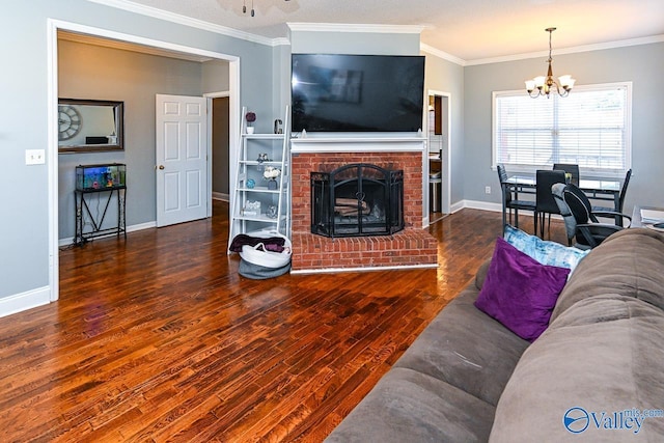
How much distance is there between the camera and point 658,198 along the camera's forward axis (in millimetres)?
6176

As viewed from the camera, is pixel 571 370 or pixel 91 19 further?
pixel 91 19

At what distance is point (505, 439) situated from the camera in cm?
82

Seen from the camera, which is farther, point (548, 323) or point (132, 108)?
point (132, 108)

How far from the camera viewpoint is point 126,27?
4.04 m

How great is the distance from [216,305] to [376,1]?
3.05 meters

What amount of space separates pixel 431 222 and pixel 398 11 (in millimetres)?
3428

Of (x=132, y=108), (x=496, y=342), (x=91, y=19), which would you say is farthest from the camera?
(x=132, y=108)

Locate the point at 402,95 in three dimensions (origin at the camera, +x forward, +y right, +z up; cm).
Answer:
(501, 79, 141)

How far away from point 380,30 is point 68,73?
12.4 ft

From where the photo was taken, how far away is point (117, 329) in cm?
310

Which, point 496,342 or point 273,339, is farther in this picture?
point 273,339

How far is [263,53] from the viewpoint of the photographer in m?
5.51

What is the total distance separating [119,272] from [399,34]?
3924 millimetres

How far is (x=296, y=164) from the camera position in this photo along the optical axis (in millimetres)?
4910

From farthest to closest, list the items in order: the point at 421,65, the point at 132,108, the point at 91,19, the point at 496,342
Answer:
1. the point at 132,108
2. the point at 421,65
3. the point at 91,19
4. the point at 496,342

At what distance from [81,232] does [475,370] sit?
17.6 feet

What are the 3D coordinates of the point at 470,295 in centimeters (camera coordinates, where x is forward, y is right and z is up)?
(237, 74, -39)

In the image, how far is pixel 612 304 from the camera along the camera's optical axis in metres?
1.19

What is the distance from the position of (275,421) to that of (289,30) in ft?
13.6

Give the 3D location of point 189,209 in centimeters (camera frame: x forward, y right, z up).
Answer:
(710, -227, 20)

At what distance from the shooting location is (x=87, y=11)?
12.3ft

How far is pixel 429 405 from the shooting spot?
1355 mm
